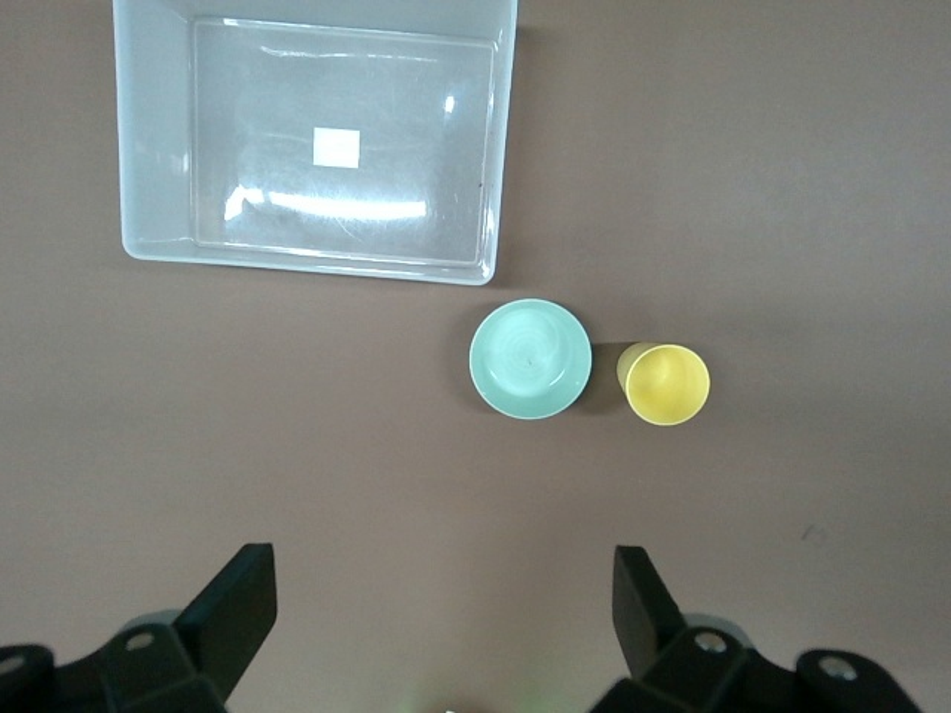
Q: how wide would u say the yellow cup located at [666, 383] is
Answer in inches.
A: About 3.4 in.
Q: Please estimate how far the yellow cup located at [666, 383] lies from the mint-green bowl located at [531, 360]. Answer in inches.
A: About 5.4 in.
